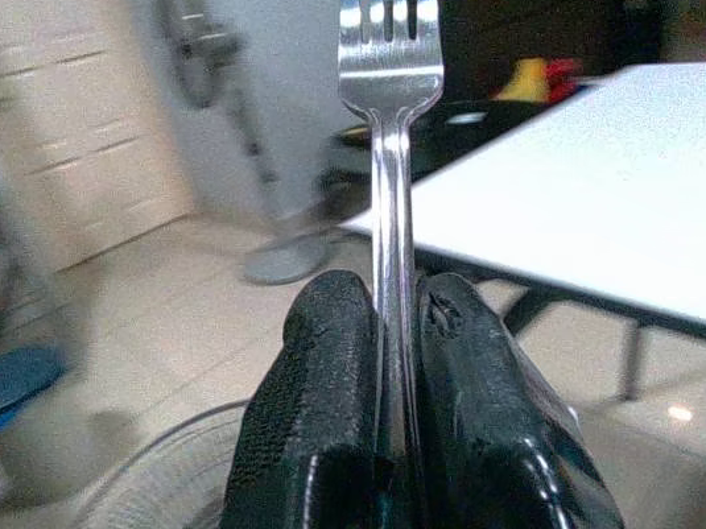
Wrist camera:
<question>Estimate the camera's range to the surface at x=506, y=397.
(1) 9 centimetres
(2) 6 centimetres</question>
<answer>(2)</answer>
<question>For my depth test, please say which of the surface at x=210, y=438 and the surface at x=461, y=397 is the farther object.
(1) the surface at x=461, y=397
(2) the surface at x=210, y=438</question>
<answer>(2)</answer>
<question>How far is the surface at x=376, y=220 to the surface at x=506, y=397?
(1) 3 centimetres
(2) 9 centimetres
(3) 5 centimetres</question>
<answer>(3)</answer>
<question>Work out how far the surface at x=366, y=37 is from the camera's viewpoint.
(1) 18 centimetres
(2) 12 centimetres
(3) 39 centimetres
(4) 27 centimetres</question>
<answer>(2)</answer>
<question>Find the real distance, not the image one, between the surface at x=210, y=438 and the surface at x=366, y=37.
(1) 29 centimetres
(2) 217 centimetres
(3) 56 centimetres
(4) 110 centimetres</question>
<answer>(3)</answer>
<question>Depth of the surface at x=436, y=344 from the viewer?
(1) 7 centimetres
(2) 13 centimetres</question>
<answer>(1)</answer>
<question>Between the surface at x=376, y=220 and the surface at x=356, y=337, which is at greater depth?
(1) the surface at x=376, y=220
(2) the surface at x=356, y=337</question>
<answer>(1)</answer>
